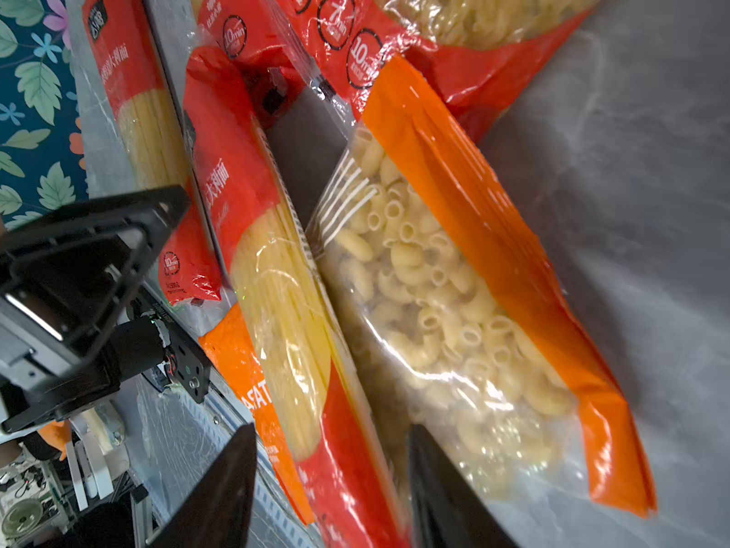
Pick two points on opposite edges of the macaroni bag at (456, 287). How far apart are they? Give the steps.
Real size ≈ 17.7 cm
Edge pixels: (380, 71), (524, 480)
Size in the image = √((524 - 380)² + (480 - 71)²) = 434 px
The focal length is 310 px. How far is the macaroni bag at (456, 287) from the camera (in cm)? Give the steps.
Depth = focal length · real size / size in the image = 310 · 17.7 / 434 = 12.6 cm
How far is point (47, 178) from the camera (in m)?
0.504
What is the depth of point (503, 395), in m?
0.125
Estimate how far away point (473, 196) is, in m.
0.123
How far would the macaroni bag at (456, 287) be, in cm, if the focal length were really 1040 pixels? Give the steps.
Depth = focal length · real size / size in the image = 1040 · 17.7 / 434 = 42.4 cm
